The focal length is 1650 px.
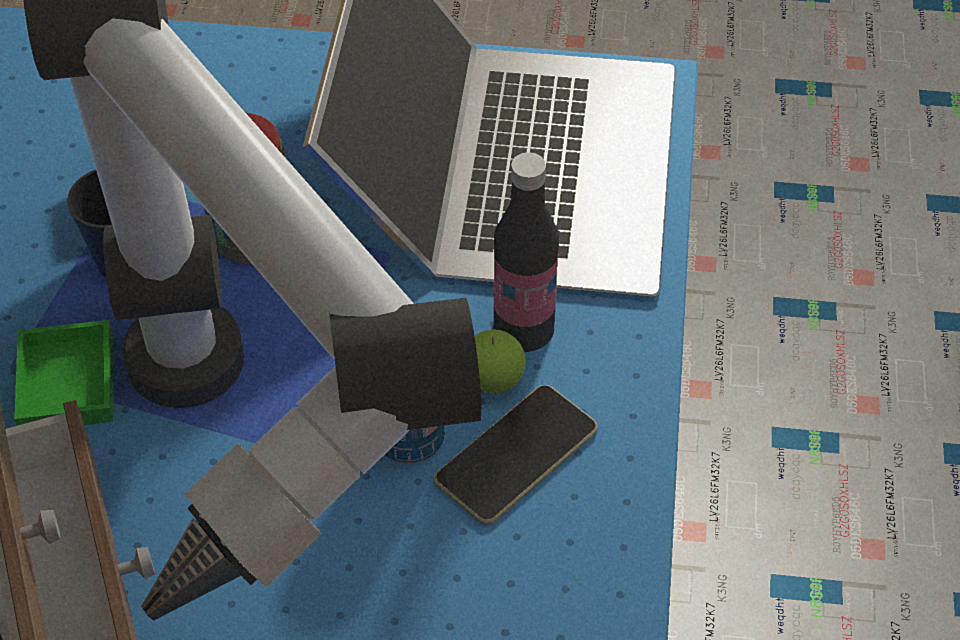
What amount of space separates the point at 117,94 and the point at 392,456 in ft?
1.569

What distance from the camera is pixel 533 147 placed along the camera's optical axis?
5.803 ft

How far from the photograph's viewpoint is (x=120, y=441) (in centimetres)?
154.8

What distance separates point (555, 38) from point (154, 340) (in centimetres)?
163.7

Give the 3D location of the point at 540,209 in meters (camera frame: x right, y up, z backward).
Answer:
(0.054, 0.099, -1.480)

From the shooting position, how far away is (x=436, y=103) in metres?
1.753

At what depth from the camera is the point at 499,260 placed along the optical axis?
1526 mm

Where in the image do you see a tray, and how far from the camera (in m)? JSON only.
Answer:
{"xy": [65, 372], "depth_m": 1.595}

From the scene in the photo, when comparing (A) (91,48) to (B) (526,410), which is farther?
(B) (526,410)

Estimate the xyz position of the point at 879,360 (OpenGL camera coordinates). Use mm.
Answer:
(617, -63, -2557)

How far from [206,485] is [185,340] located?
0.427m

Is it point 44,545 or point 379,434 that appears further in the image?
point 44,545

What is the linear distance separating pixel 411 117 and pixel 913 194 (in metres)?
1.336

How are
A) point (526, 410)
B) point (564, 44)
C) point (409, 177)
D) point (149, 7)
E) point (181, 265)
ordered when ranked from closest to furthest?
point (149, 7), point (181, 265), point (526, 410), point (409, 177), point (564, 44)

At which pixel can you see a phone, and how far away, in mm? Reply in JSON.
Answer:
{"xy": [515, 454], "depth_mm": 1528}

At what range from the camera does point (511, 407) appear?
1.571m

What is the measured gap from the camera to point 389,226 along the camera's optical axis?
5.282ft

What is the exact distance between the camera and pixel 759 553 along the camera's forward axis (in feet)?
7.691

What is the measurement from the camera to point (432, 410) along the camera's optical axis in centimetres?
109.9
